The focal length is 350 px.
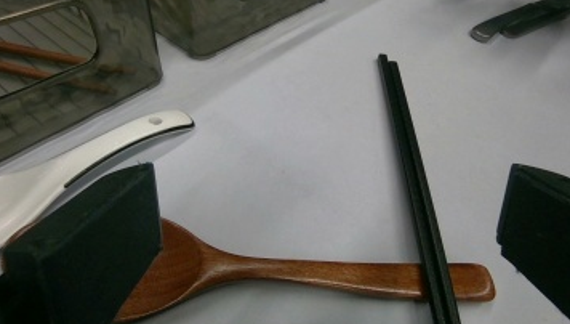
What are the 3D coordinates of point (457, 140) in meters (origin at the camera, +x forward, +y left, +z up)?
(0.208, -0.106, 0.013)

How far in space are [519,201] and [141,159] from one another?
6.29 inches

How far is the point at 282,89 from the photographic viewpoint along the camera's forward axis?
8.73 inches

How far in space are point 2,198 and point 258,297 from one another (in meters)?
0.113

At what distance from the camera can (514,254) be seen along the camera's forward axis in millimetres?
81

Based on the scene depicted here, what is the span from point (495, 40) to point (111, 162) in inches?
12.33

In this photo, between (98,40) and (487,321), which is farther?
(98,40)

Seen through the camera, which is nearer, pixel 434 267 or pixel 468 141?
pixel 434 267

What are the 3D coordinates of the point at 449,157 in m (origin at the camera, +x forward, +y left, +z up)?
(0.198, -0.095, 0.002)

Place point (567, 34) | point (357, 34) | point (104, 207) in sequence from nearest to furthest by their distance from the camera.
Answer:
point (104, 207) < point (357, 34) < point (567, 34)

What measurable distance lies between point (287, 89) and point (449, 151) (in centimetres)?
10.6

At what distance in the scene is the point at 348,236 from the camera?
16.0 centimetres

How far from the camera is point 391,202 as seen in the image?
0.571 ft

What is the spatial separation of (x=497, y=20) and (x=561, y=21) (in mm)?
89

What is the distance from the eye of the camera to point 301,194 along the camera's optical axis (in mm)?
172

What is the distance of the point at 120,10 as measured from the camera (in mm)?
166

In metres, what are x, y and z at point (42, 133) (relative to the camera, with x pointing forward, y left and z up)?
(0.172, 0.118, 0.014)

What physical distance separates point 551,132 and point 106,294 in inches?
10.44

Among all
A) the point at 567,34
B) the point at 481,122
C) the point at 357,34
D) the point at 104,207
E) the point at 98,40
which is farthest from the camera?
the point at 567,34

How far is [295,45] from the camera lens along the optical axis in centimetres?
25.4

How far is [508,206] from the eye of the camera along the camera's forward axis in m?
0.082

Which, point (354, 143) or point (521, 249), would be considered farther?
point (354, 143)

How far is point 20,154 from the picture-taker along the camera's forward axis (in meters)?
0.170
